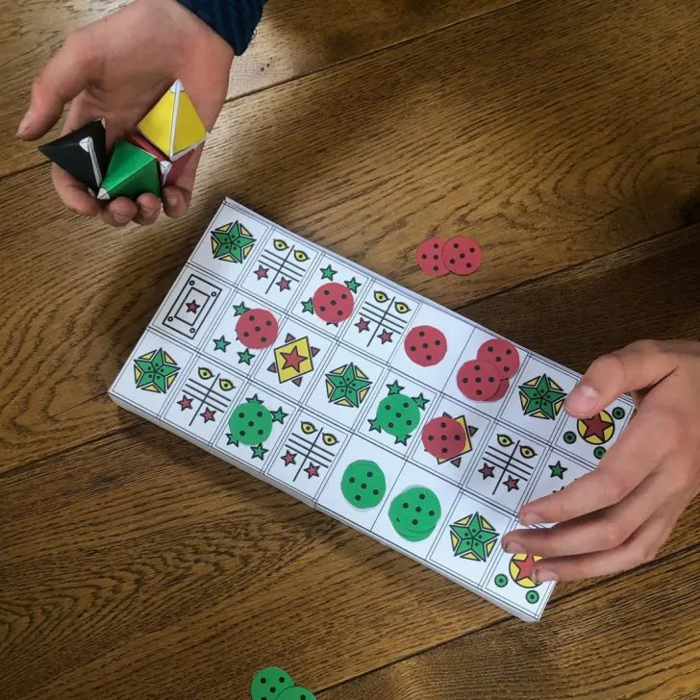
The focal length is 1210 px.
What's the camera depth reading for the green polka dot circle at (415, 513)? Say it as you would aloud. sixty-eight centimetres
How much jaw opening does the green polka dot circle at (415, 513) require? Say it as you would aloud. three centimetres
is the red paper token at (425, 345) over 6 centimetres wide nope
